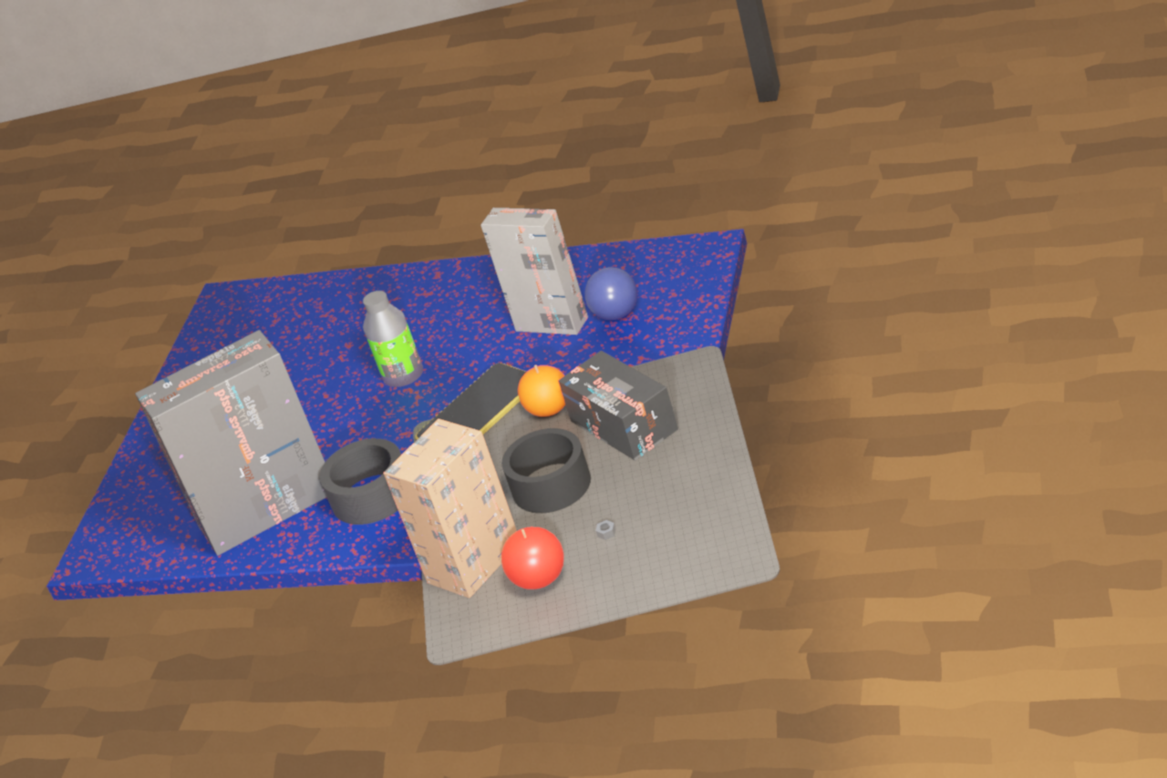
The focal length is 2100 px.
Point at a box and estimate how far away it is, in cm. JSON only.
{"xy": [618, 404], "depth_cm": 241.9}
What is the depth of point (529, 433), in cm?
244.8
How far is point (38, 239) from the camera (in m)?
4.498
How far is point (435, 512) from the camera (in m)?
2.244
